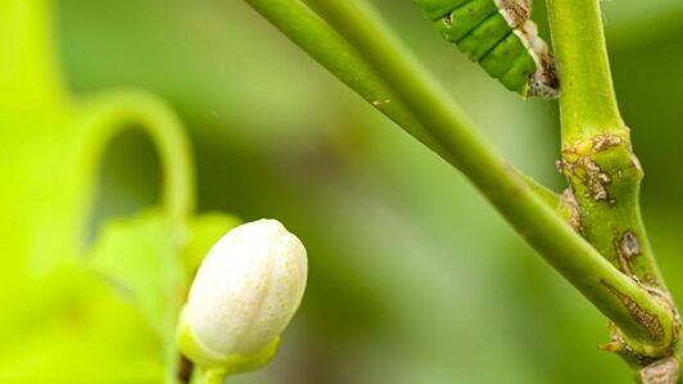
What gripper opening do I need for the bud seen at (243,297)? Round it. approx. 1 centimeter
